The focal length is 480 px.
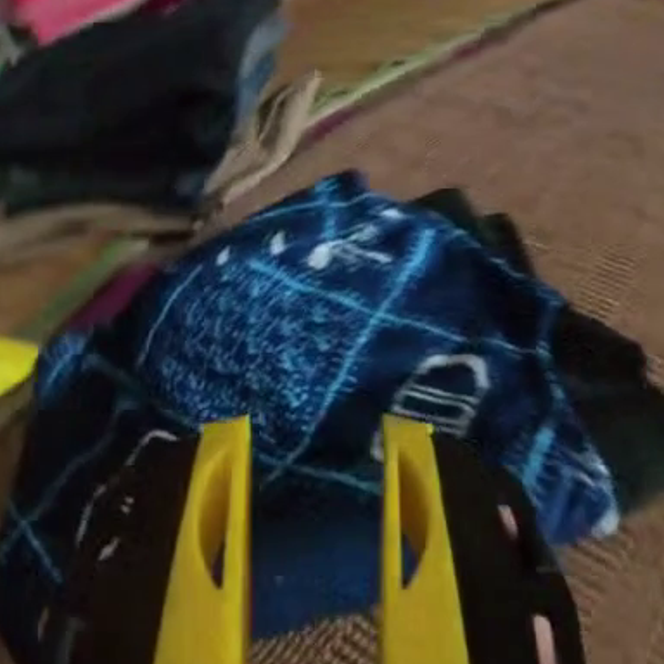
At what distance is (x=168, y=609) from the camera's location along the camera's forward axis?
2.55 inches

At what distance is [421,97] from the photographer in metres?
0.576

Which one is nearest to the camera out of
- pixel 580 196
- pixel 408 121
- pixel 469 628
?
pixel 469 628

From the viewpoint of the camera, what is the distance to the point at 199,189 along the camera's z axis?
1.413 ft

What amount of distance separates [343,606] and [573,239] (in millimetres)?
301

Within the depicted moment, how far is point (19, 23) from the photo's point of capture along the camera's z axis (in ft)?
5.602

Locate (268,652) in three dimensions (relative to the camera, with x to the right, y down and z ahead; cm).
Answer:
(-3.0, 14.9, 19.6)

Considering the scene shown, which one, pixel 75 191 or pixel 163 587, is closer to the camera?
pixel 163 587

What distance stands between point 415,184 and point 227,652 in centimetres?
42.1

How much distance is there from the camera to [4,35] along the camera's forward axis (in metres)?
1.781

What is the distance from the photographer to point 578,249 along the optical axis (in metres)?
0.336

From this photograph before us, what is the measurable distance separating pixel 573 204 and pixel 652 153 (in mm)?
154

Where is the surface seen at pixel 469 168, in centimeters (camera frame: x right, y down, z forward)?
(12.5, -15.2, 43.6)

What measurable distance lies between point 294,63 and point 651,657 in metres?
0.886

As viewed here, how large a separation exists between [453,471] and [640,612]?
163mm

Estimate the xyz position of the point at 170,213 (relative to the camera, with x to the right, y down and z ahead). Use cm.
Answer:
(-15.2, -11.6, 45.2)

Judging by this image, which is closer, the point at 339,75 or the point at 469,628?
the point at 469,628

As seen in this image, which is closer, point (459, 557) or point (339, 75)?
point (459, 557)

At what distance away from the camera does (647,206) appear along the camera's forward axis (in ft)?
1.186

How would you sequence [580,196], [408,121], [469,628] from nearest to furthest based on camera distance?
[469,628]
[580,196]
[408,121]

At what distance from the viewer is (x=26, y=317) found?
45.3 cm

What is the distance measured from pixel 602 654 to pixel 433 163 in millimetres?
415

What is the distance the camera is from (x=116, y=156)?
0.418m
